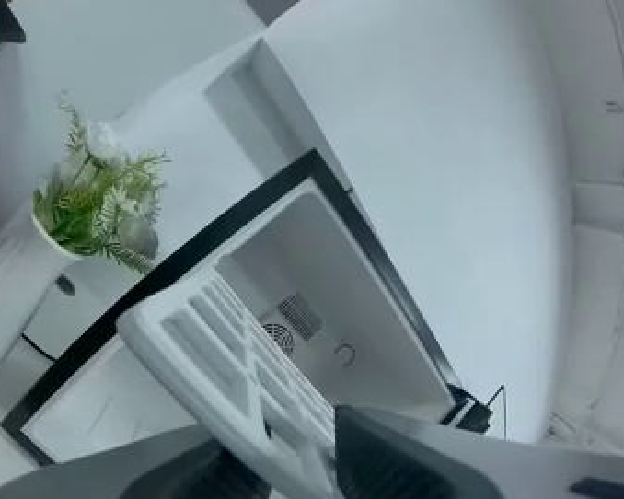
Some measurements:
Relative to the camera, is the surface at (271, 310) nearer than the surface at (503, 48)? yep
Relative to the camera, is the surface at (286, 115) nearer than the surface at (501, 155)? yep
Relative to the camera, is the surface at (150, 358) nearer than the surface at (354, 422)? yep
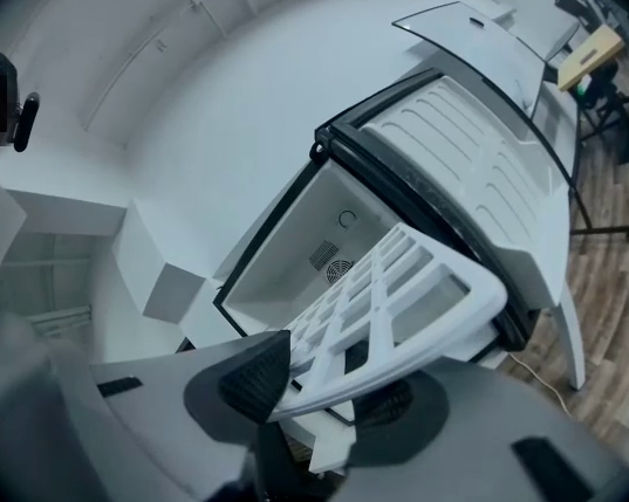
Relative to the camera, is the surface at (395, 169) nearer than the surface at (195, 200)? yep
Relative to the camera, is the surface at (328, 155) nearer than the surface at (332, 108)? yep
Relative to the camera, is the surface at (223, 152) nearer than the surface at (309, 252)? nope
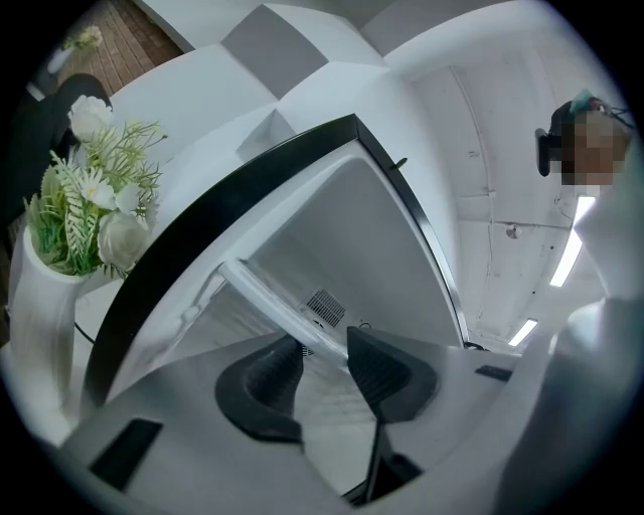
Relative to the camera, is the surface at (459, 198) nearer than the surface at (259, 324)? nope
Relative to the camera, is the surface at (326, 146) nearer than the surface at (424, 288)? yep
Relative to the camera, is the surface at (346, 124) nearer than the surface at (413, 281)? yep
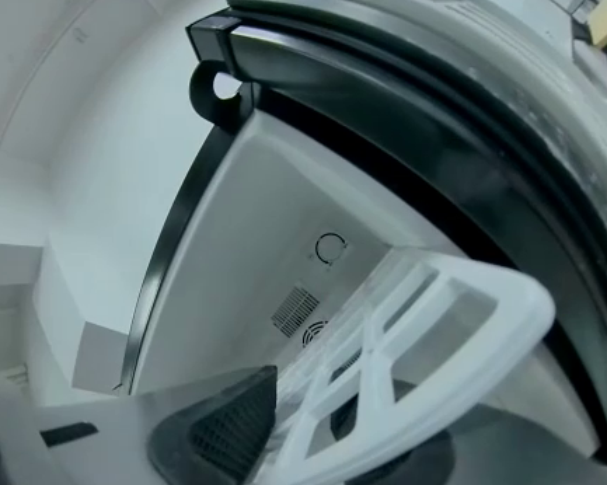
Relative to the camera, is the surface at (311, 274) nearer than the surface at (161, 205)? yep
Relative to the camera, is the surface at (258, 126) nearer than the surface at (432, 237)? nope
Relative to the camera, is the surface at (295, 126) nearer than the surface at (251, 337)? yep
